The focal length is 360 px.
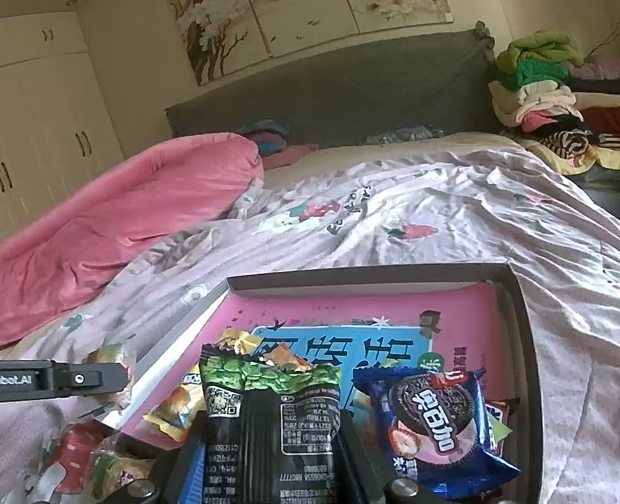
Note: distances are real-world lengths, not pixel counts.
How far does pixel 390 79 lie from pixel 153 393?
2.047 metres

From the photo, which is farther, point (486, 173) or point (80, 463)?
point (486, 173)

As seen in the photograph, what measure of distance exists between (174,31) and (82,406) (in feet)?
9.279

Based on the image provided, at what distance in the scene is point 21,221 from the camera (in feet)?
6.171

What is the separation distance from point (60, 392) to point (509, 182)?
75.3 cm

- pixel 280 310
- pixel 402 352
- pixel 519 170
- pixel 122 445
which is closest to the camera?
pixel 122 445

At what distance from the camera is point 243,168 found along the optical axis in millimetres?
1063

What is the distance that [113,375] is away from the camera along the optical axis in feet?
0.601

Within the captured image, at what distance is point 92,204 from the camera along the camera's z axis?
795mm

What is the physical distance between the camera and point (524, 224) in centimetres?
43.6

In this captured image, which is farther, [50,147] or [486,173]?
[50,147]

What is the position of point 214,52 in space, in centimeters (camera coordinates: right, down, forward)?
(-63.0, -148.7, 223.5)

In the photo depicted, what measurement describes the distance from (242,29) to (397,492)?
2664 mm

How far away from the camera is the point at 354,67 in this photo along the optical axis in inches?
75.36

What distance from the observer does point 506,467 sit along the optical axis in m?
0.113

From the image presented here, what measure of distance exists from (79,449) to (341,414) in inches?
9.03

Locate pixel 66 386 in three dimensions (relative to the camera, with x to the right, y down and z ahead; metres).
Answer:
(-0.125, 0.064, 0.143)

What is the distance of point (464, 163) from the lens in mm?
834

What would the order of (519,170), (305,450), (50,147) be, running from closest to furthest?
1. (305,450)
2. (519,170)
3. (50,147)

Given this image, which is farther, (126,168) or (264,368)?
(126,168)

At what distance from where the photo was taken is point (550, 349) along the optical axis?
214mm

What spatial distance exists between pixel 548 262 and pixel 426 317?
6.70 inches

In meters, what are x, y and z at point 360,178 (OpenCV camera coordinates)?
(0.115, -0.170, 0.796)
